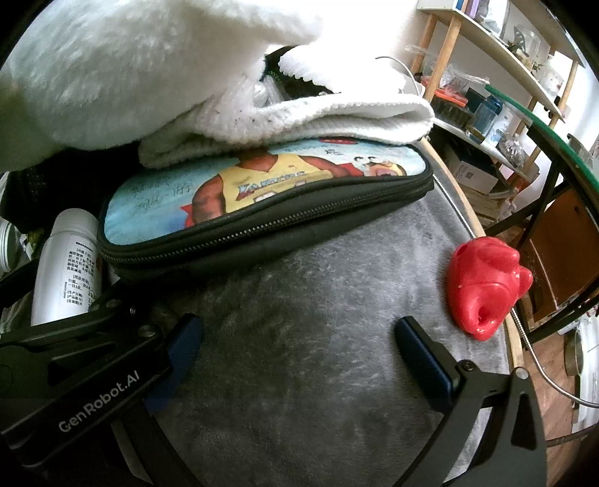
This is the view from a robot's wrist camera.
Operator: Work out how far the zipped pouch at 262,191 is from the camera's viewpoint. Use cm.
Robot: 9.4
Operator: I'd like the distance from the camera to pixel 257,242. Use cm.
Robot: 9.5
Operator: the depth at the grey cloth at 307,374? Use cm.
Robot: 9.1
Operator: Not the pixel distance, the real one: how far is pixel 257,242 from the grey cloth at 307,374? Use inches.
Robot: 2.4
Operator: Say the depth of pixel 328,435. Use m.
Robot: 0.075
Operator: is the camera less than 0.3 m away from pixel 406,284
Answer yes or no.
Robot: yes
